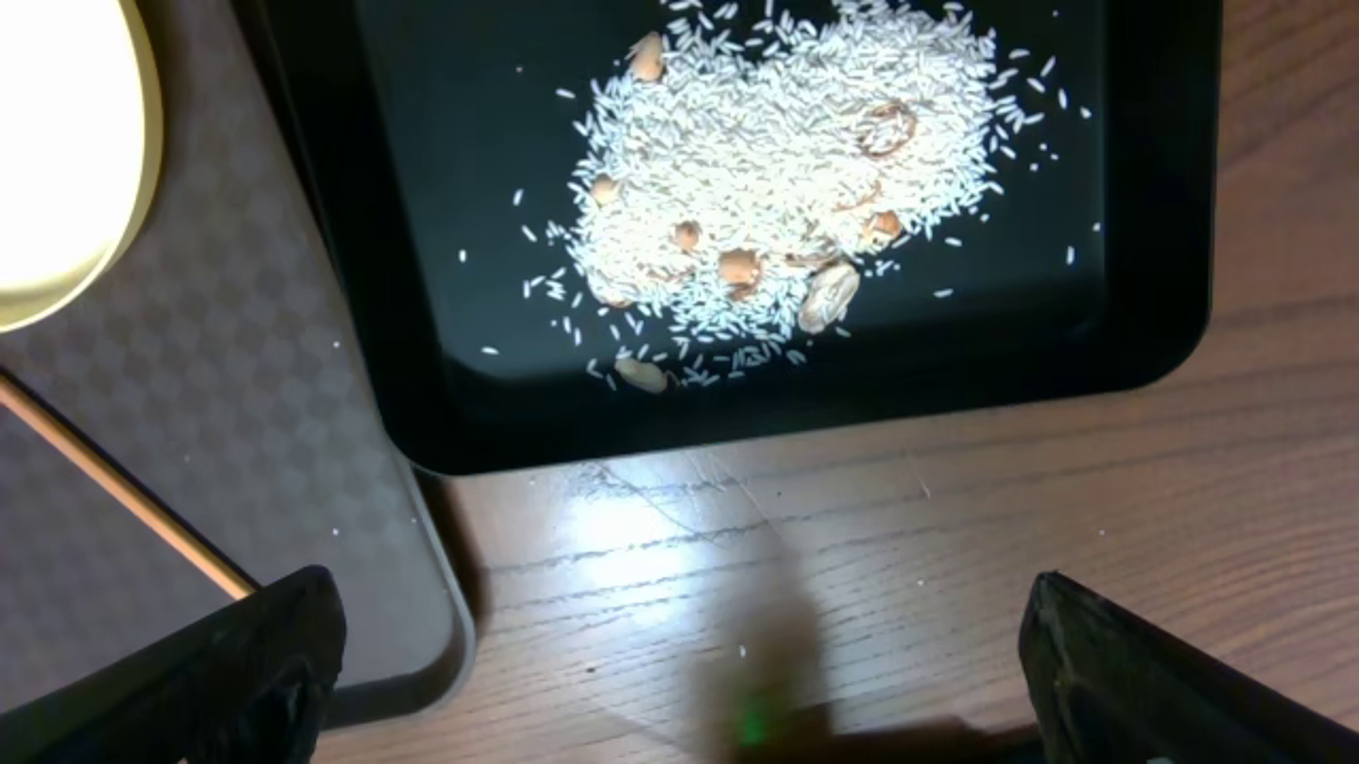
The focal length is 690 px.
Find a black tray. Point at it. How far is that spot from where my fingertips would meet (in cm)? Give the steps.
Where the fingertips would meet: at (671, 631), depth ≈ 9.5 cm
Black tray: at (427, 404), depth ≈ 26.1 cm
Ahead = object depth - fingertip depth = 26.1 - 9.5 = 16.6 cm
Right of the fingertips ≈ -9.3 cm
Down from the fingertips ≈ -2.5 cm
Straight-line distance = √(ahead² + right² + down²) = √(16.6² + (-9.3)² + (-2.5)²) = 19.2 cm
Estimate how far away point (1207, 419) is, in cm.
26.1
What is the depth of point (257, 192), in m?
0.258
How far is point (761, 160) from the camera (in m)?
0.240
